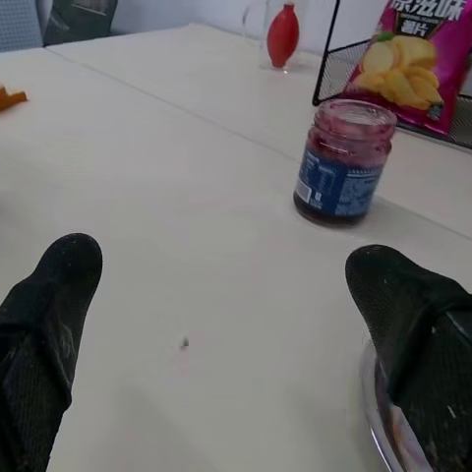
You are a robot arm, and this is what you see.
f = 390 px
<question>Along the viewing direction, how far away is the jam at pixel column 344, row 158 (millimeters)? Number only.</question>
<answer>259</answer>
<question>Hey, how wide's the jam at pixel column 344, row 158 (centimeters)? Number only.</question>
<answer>5.5</answer>
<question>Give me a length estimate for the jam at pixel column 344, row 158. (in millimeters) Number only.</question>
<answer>89</answer>
